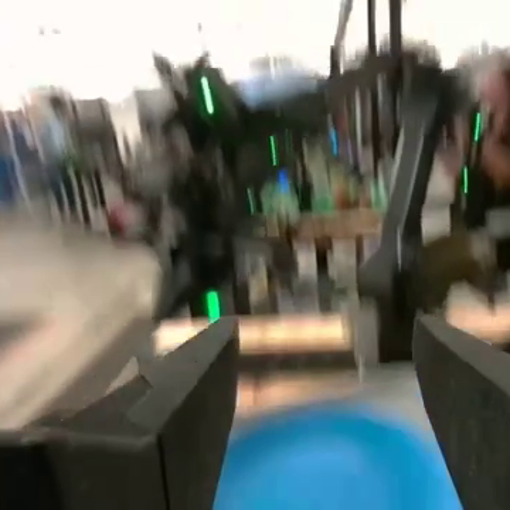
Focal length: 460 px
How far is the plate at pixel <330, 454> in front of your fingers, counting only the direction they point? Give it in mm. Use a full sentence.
The forward distance from the fingertips along the tool axis to the plate at pixel <330, 454> is 300 millimeters.

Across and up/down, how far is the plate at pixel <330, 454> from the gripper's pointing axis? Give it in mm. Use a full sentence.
To center the plate at pixel <330, 454> on the tool axis, the gripper moves 33 millimeters right and 315 millimeters down.

